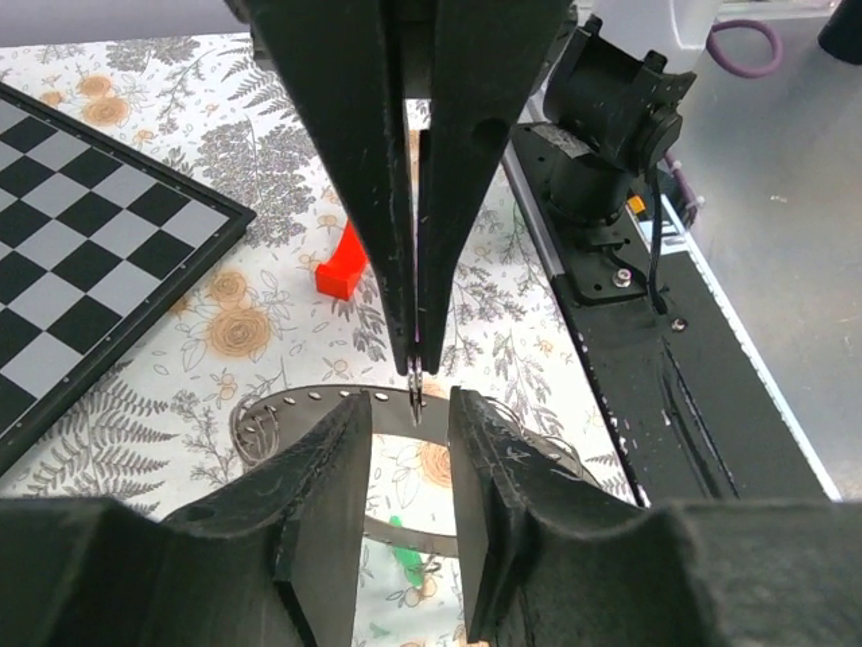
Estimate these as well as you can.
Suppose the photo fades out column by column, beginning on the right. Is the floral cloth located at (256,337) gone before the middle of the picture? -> no
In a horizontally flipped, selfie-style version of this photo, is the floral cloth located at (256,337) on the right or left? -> right
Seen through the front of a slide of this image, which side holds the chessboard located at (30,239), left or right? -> left
